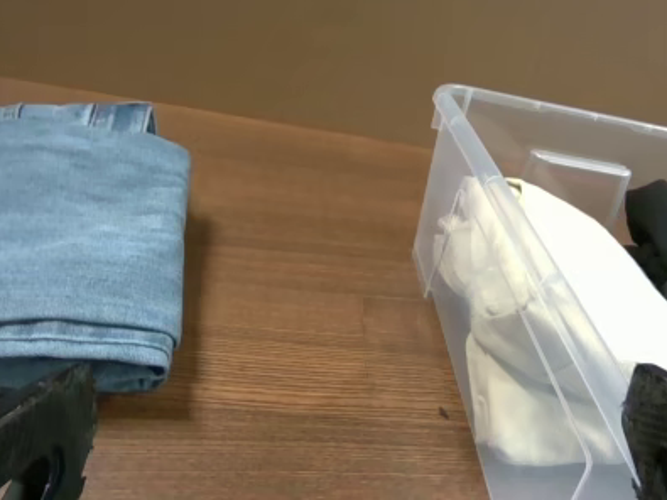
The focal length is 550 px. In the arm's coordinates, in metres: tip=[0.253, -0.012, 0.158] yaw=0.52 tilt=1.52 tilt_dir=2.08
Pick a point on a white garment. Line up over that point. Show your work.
White garment: pixel (500, 348)
Where the gripper would land: below the image
Gap right in the image: about 0.092 m
Gap up in the image: about 0.131 m
Image right, in the arm's axes = (cos(yaw), sin(yaw)) = (cos(0.52), sin(0.52)) = (0.868, 0.497)
Image up, in the arm's axes = (-sin(yaw), cos(yaw)) = (-0.497, 0.868)
Move = gap right * image right + gap up * image up = 0.092 * (0.868, 0.497) + 0.131 * (-0.497, 0.868) = (0.015, 0.159) m
New position = tip + move = (0.253, -0.012) + (0.015, 0.159) = (0.268, 0.147) m
Distance to move = sqrt(0.015^2 + 0.159^2) = 0.160 m
Lined up before moving (within 0.02 m)? 0.160 >= 0.02, so no
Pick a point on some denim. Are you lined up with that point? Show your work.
Denim: pixel (4, 260)
Where the gripper would land: below the image
Gap right in the image: about -0.159 m
Gap up in the image: about 0.158 m
Image right, in the arm's axes = (cos(yaw), sin(yaw)) = (cos(0.52), sin(0.52)) = (0.868, 0.497)
Image up, in the arm's axes = (-sin(yaw), cos(yaw)) = (-0.497, 0.868)
Move = gap right * image right + gap up * image up = -0.159 * (0.868, 0.497) + 0.158 * (-0.497, 0.868) = (-0.217, 0.058) m
New position = tip + move = (0.253, -0.012) + (-0.217, 0.058) = (0.036, 0.046) m
Distance to move = sqrt((-0.217)^2 + 0.058^2) = 0.225 m
Lined up (within 0.02 m)? 0.225 >= 0.02, so no
